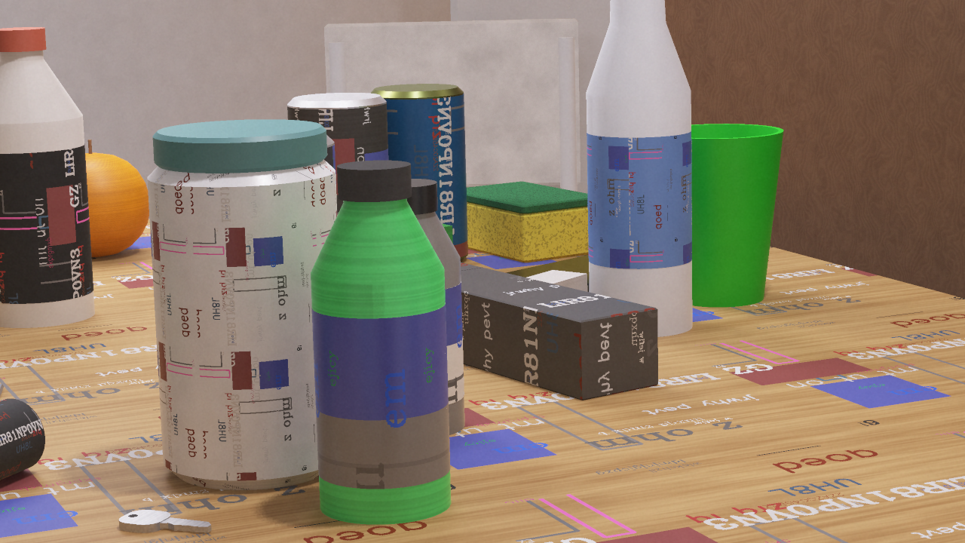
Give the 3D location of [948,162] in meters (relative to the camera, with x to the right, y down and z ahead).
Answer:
(0.321, -0.075, 1.375)

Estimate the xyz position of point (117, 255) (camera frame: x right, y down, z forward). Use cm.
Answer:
(-26.7, -1.2, 145.9)

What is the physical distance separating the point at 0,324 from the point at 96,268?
19.8cm

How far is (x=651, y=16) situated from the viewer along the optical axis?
112.3 centimetres

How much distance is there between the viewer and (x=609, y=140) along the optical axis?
1.126 metres

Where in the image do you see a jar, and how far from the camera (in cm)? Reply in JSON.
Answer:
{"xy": [238, 297], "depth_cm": 84.0}

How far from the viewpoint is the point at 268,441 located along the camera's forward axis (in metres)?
0.853

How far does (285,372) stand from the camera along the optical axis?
85.1 cm

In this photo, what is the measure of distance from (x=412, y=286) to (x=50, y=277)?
18.68 inches

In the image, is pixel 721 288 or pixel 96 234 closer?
pixel 721 288

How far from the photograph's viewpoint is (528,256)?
54.48 inches

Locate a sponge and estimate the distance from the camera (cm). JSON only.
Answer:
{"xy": [527, 221], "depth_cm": 137.9}

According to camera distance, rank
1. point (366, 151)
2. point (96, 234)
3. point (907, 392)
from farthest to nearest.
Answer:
point (96, 234) → point (366, 151) → point (907, 392)

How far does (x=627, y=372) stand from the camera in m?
1.015

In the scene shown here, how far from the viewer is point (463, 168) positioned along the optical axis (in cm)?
138.2

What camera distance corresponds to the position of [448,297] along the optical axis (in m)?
0.931

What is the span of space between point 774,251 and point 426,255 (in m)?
0.643

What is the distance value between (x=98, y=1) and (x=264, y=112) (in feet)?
1.619

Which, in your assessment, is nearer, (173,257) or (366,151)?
(173,257)
